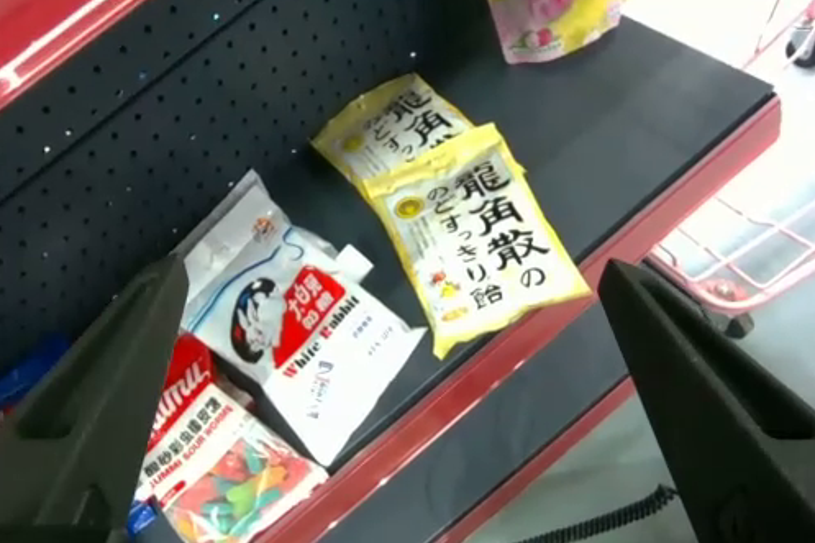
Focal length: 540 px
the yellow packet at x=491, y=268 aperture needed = 12 cm
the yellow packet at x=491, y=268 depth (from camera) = 44 cm
